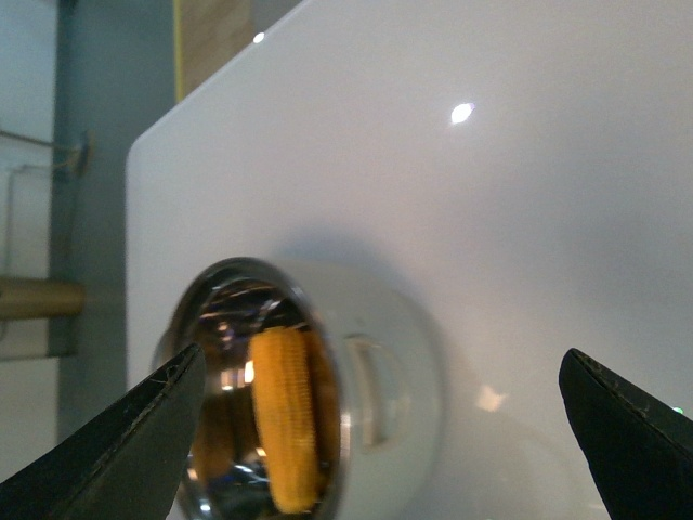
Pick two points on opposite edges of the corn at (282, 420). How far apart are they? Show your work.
Physical size: about 4.8 cm
Edge pixels: (257, 423), (313, 417)
Size in the image = sqrt((313 - 257)^2 + (423 - 417)^2) = 56 px
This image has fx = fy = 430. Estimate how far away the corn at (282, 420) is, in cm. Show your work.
Distance = focal length * physical size / size in the image = 430 * 4.8 / 56 = 36.9 cm
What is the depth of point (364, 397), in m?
0.281
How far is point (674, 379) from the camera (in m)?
0.280
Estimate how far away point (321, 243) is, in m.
0.489
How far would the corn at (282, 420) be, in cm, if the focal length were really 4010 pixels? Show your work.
Distance = focal length * physical size / size in the image = 4010 * 4.8 / 56 = 343.7 cm
